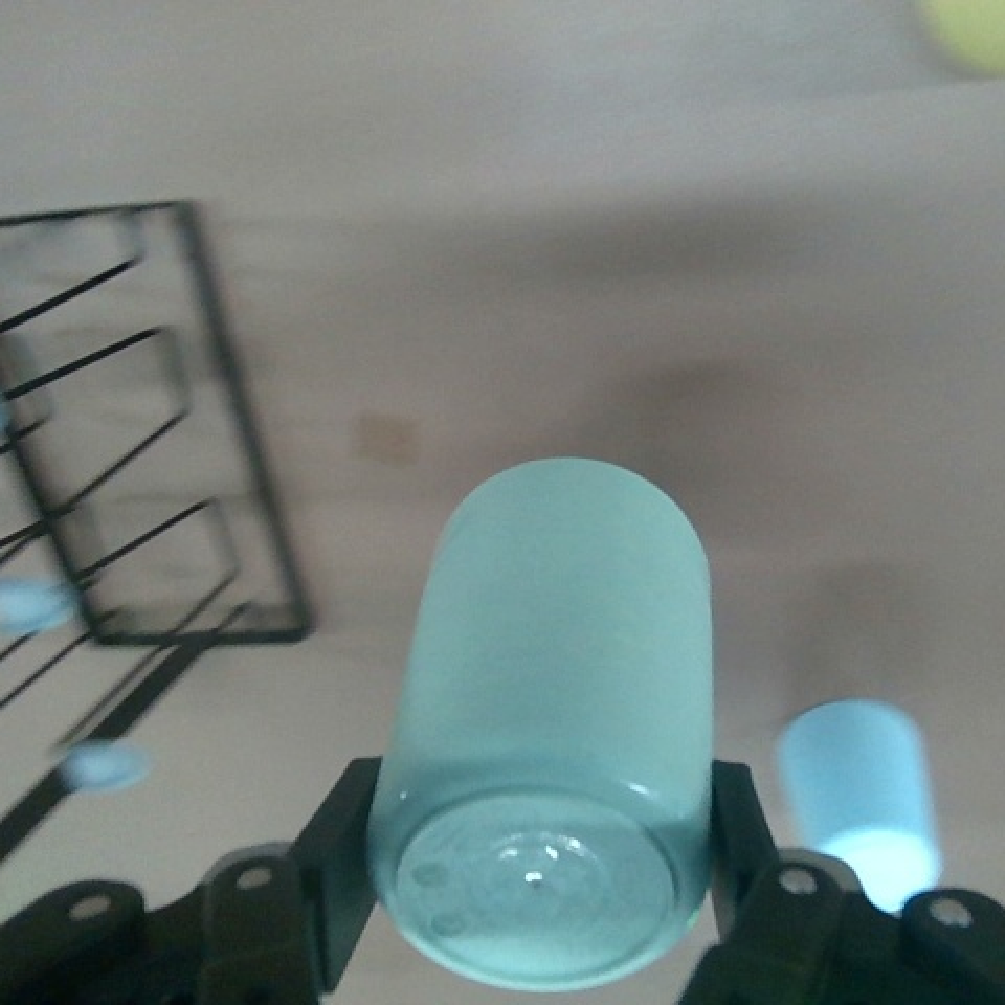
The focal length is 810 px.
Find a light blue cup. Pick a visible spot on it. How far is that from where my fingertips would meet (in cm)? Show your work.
Where the fingertips would meet: at (554, 800), depth ≈ 16.4 cm
Light blue cup: at (541, 817), depth ≈ 11.9 cm
Ahead = object depth - fingertip depth = 11.9 - 16.4 = -4.5 cm
Right of the fingertips ≈ 0.1 cm
Down from the fingertips ≈ -1.4 cm
Total distance = √(ahead² + right² + down²) = √((-4.5)² + 0.1² + (-1.4)²) = 4.7 cm
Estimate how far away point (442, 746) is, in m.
0.123
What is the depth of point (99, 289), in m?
0.372
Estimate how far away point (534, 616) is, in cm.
14.3
